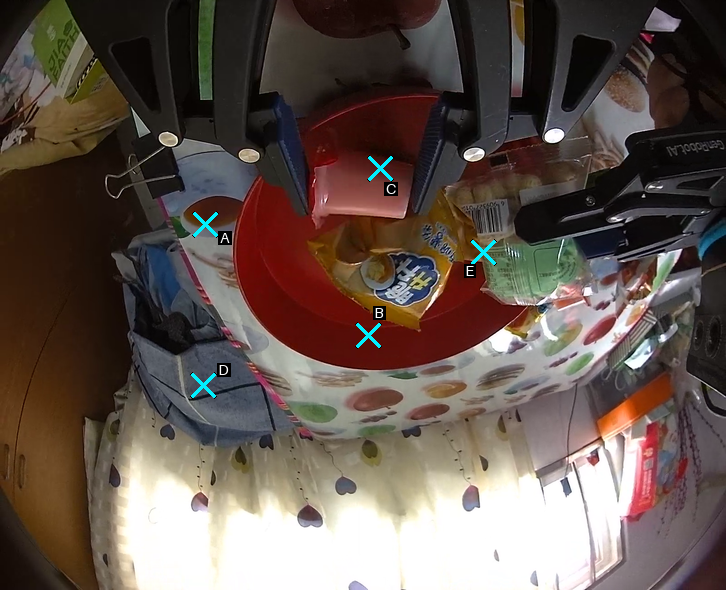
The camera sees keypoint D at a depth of 45.8 cm.
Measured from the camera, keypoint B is 26.0 cm away.
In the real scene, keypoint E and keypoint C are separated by 7.1 cm, point to point.
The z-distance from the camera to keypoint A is 18.5 cm.
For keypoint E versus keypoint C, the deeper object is keypoint E.
